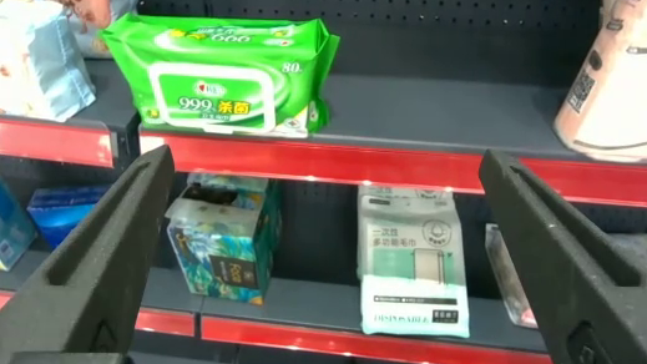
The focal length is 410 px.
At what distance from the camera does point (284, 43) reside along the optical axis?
13.83 inches

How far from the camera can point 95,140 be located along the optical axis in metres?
0.409

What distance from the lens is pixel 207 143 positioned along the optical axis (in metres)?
0.411

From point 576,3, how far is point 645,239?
490mm

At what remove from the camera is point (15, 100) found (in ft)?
1.287

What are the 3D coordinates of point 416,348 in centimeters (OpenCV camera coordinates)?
(14.9, 26.7, 67.0)

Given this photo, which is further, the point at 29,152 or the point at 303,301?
the point at 303,301

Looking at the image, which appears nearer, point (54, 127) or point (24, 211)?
point (54, 127)

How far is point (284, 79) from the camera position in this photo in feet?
1.174

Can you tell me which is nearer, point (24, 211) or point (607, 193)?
point (607, 193)

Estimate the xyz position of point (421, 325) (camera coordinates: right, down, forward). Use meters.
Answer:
(0.155, 0.229, 0.663)

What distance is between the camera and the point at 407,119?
445mm

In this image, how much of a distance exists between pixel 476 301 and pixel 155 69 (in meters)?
0.650

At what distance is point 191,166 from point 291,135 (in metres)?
0.110

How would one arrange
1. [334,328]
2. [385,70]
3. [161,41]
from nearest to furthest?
[161,41] < [385,70] < [334,328]

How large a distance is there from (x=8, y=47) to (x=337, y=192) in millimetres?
614

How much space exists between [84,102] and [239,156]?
7.24 inches

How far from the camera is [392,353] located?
2.217 feet

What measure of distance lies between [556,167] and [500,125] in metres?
0.070

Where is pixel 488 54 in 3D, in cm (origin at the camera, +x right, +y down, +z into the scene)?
(22.1, -17.2, 56.8)

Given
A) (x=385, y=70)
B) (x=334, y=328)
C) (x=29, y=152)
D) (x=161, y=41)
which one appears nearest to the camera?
(x=161, y=41)

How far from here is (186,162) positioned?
417 millimetres

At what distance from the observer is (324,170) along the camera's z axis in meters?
0.418
